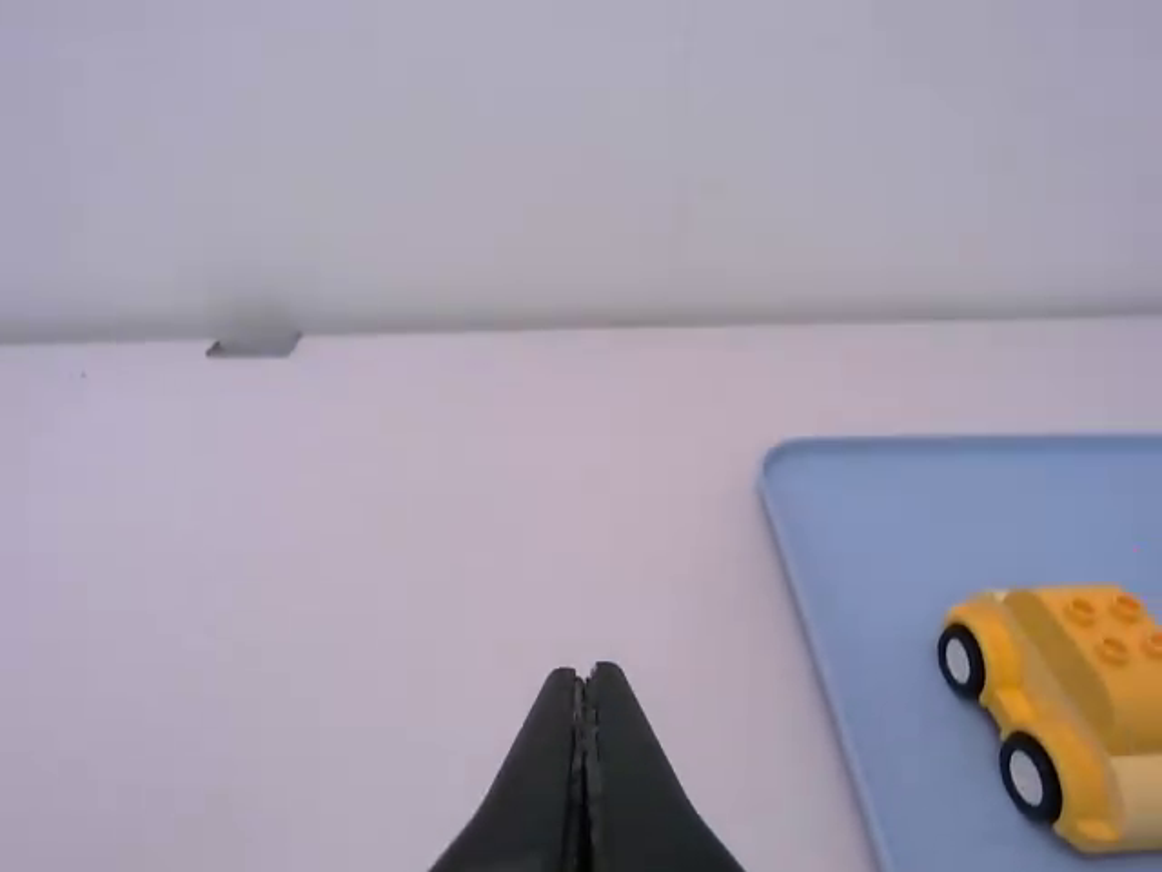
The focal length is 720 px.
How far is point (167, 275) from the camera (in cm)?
55.5
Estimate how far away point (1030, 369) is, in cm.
50.3
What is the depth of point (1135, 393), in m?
0.476
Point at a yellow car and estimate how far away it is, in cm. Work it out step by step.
Position in the image: (1072, 718)
Opposite edges: (1049, 589), (1049, 823)
Size in pixels = 823 - 589 = 234 px
True size ≈ 7.9 cm
Depth = focal length · true size / size in pixels = 720 · 7.9 / 234 = 24.3 cm
